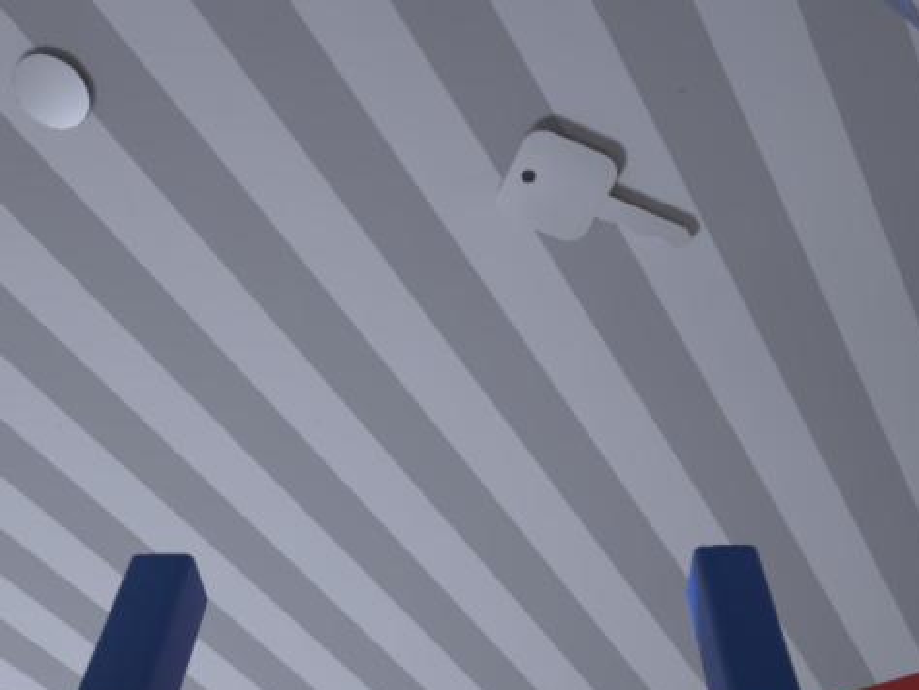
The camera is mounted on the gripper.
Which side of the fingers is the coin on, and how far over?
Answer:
Left 102 mm
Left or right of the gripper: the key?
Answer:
Right
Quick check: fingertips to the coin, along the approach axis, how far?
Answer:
Approximately 121 mm
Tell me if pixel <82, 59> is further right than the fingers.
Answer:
No
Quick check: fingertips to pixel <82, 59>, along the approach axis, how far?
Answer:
Approximately 123 mm
